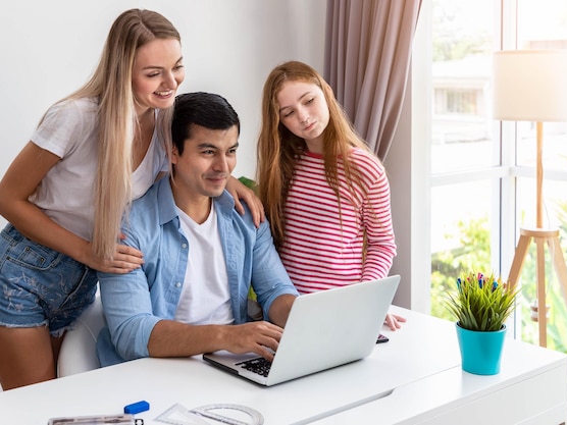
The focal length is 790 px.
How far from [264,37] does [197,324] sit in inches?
61.3

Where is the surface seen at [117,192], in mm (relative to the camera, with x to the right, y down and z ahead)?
(-393, -48, 1859)

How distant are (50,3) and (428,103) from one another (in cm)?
147

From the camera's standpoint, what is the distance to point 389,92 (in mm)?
2990

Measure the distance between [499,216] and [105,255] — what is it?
243cm

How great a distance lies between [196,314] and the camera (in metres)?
1.96

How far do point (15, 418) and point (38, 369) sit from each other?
0.61 m

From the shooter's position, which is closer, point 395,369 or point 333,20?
point 395,369

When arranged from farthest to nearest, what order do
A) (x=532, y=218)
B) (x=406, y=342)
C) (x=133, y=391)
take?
(x=532, y=218) → (x=406, y=342) → (x=133, y=391)

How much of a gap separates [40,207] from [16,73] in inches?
29.0

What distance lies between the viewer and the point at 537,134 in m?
3.09

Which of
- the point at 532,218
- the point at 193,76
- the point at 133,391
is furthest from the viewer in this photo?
the point at 532,218

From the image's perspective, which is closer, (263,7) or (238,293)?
(238,293)

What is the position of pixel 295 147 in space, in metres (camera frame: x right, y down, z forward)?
(0.03, -0.19, 2.25)

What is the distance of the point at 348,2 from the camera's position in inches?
122

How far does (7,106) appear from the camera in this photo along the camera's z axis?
2546 mm

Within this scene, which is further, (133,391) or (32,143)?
(32,143)

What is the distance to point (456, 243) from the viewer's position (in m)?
3.74

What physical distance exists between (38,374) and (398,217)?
1665 mm

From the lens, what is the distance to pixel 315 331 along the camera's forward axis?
1.61 metres

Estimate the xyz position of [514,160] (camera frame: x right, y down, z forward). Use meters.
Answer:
(1.08, -0.24, 3.72)

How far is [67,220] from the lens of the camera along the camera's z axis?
6.61 feet

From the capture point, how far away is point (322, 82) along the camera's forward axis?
7.16 feet
